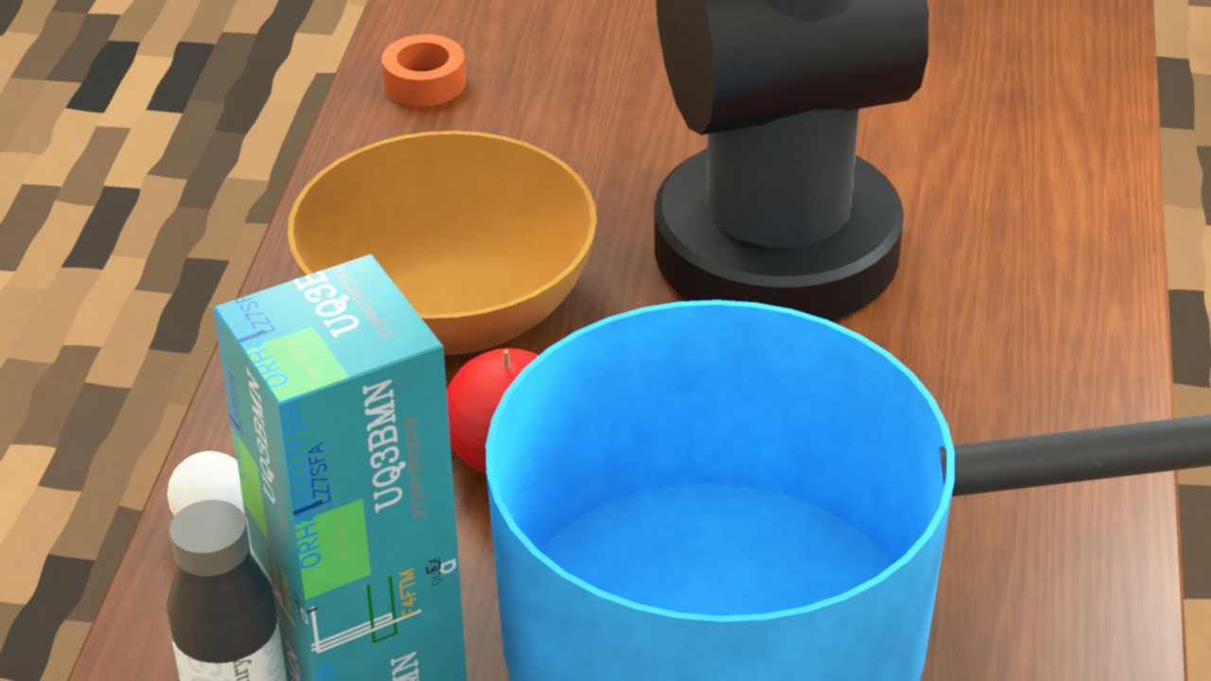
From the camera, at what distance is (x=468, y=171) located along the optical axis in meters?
1.260

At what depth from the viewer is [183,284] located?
8.667 ft

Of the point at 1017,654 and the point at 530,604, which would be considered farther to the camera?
the point at 1017,654

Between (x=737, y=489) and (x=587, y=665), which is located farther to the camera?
(x=737, y=489)

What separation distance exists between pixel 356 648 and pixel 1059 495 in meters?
0.371

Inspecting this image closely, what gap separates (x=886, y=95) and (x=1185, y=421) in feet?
0.894

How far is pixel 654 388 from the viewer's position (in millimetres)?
1074

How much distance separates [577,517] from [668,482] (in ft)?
0.163

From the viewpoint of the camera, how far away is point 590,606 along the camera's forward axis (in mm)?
916

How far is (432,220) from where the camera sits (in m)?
1.262

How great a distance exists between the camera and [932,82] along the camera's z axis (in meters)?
1.390

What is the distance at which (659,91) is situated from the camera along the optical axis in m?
1.385

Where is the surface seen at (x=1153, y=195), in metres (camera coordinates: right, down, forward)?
(0.313, -0.083, 1.301)

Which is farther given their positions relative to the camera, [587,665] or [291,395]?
[587,665]

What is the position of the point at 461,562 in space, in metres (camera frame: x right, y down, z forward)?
(-0.069, 0.105, 1.083)

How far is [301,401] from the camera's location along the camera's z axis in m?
0.848

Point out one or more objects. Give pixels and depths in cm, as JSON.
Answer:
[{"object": "bottle", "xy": [220, 600], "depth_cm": 90.9}]

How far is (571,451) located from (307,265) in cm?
21.0
